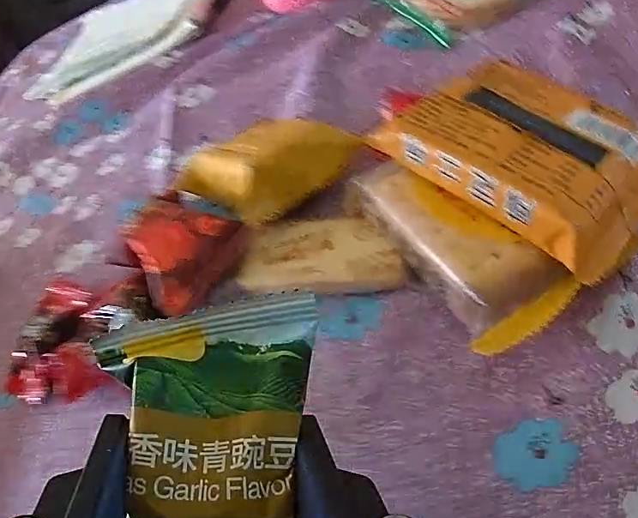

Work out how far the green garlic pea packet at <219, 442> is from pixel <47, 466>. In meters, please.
0.134 metres or so.
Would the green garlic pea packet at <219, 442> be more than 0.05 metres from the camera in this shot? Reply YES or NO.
YES.
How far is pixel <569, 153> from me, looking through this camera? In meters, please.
I'd say 0.158 metres.
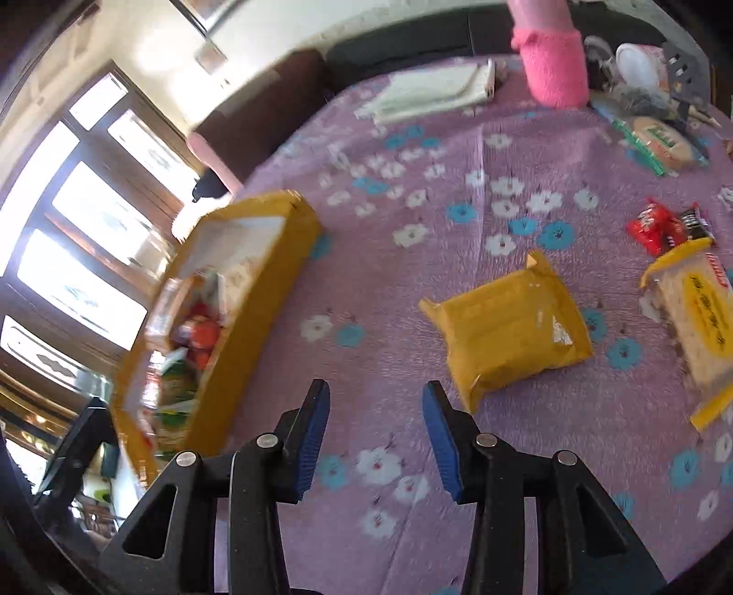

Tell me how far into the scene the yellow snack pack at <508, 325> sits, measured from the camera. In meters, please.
Depth: 0.111 metres.
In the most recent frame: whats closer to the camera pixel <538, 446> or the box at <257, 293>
Pixel <538, 446>, by the look of it.
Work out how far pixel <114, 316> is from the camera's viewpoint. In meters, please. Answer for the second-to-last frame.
Close to 0.207 metres.
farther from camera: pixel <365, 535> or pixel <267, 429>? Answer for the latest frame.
Pixel <267, 429> lies farther out.
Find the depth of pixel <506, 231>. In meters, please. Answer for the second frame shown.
Roughly 0.169 metres from the viewpoint.
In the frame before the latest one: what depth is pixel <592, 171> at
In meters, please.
Roughly 0.151 metres from the viewpoint.
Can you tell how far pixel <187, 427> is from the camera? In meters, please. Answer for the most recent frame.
I'd estimate 0.163 metres.
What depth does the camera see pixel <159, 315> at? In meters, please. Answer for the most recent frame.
It's 0.258 metres away.
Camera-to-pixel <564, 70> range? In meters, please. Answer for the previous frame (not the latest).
I'd say 0.233 metres.
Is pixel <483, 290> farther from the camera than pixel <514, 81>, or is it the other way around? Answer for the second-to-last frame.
Pixel <514, 81> is the farther one.
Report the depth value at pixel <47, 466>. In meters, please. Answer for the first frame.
It's about 0.184 metres away.
